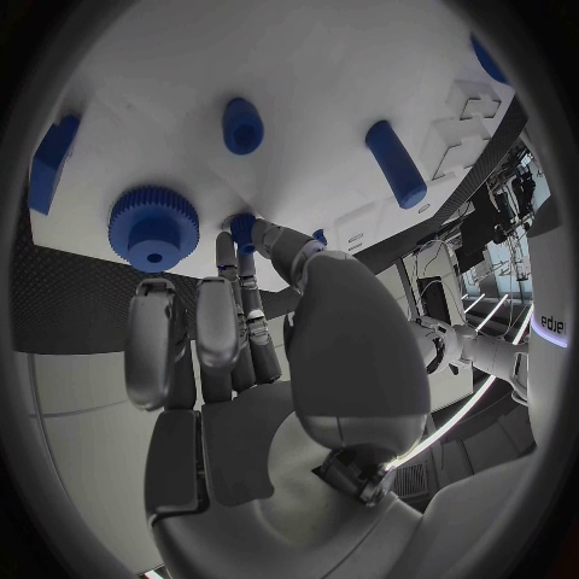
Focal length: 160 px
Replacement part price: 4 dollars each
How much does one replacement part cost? One replacement part costs 4 dollars.
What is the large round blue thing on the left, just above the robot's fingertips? A gear
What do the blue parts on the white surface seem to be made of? Plastic
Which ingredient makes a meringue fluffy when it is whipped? Egg whites
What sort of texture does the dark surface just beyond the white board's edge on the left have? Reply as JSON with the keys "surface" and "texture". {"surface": "dark area beyond the white board", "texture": "fine repeating mesh-like pattern"}
From the camera's point of view, is pixel x=227, y=243 more than 70 mm away? yes
